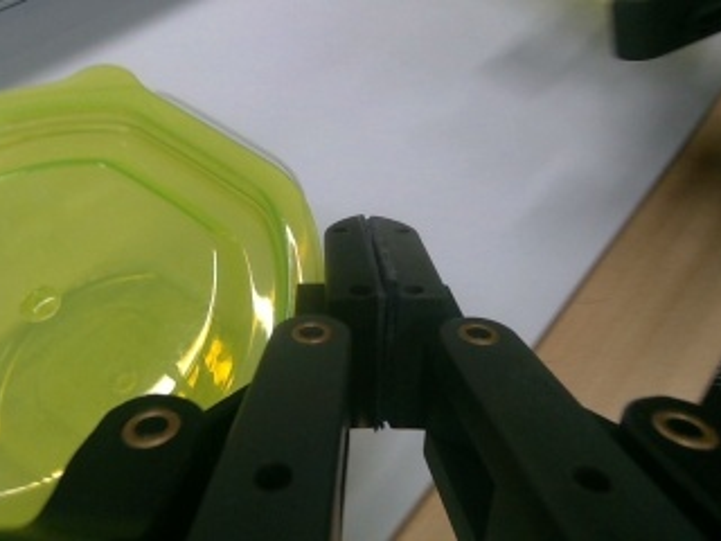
Input: What's the distance to the translucent lime-green plastic lid near x=48, y=305 from the camera position (centimeters)?
Output: 14.1 cm
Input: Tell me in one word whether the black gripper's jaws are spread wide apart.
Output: No
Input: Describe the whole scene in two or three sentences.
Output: A black gripper with brass-coloured rings at its joints reaches into the view from the bottom, over a white surface. A translucent lime-green plastic item with shiny highlights lies to the left. A light wood-coloured surface shows along the right side, and part of a dark object is visible in the upper right corner.
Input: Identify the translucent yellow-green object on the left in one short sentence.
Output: It is a see-through plastic lid or shallow container with angled edges.
